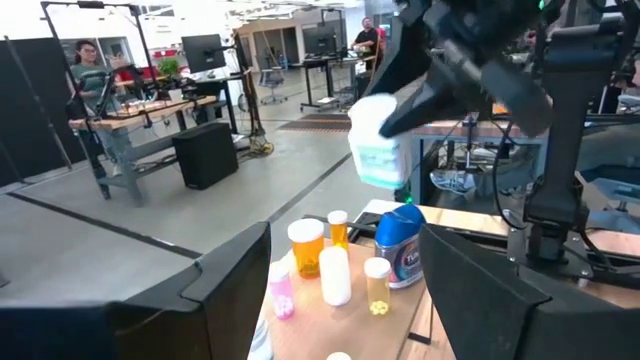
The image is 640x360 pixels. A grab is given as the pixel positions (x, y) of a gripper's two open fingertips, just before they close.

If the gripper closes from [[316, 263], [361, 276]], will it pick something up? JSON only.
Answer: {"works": true}

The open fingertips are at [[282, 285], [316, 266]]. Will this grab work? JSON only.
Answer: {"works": false, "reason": "finger_hits_object"}

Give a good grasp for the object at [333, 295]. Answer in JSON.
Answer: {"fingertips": [[318, 284], [351, 265]]}

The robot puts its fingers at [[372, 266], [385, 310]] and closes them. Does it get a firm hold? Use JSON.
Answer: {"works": false, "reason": "blocked"}

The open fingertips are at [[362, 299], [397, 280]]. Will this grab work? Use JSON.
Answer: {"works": true}

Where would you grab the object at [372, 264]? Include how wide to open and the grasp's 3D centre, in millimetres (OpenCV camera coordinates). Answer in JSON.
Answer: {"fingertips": [[348, 286], [408, 289]], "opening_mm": 64, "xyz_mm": [61, 114, 350]}

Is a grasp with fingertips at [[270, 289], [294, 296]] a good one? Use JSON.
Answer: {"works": true}

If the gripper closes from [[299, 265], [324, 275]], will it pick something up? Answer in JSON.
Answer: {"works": false, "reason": "misses"}

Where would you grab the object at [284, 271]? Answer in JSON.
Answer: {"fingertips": [[269, 286], [296, 297]]}

